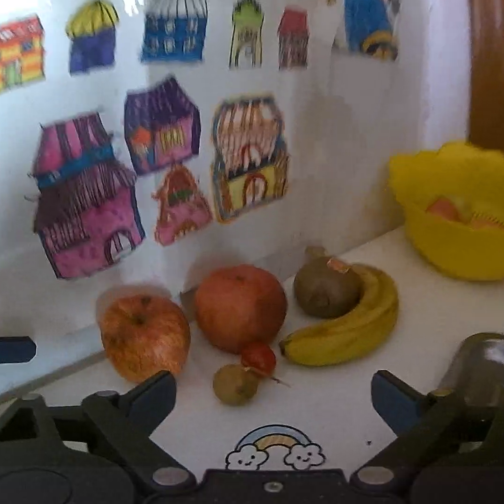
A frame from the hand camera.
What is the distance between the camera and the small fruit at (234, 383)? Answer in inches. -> Approximately 8.4 inches.
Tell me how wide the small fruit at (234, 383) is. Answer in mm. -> My estimate is 29 millimeters.
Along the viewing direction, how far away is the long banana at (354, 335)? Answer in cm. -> Approximately 24.6 centimeters.
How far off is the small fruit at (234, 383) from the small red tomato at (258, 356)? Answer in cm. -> I'd say 3.1 centimeters.
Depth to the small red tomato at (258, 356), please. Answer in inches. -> It's roughly 9.4 inches from the lens.
